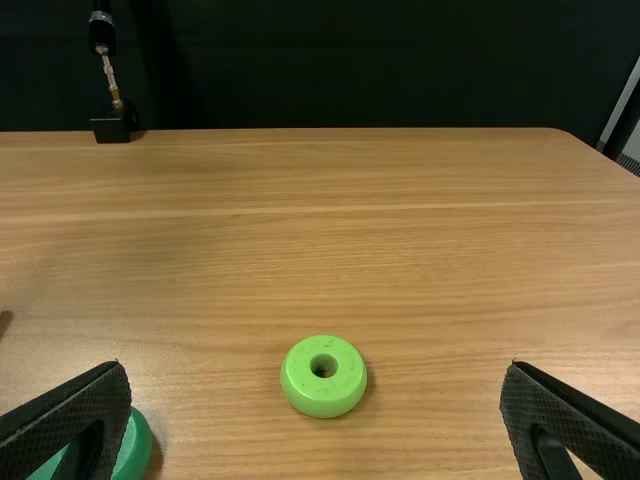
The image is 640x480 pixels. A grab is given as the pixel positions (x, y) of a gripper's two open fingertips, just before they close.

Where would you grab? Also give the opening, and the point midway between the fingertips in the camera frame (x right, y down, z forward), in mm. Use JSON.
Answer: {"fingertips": [[265, 377], [381, 387]], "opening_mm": 74, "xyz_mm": [6, 90, 248]}

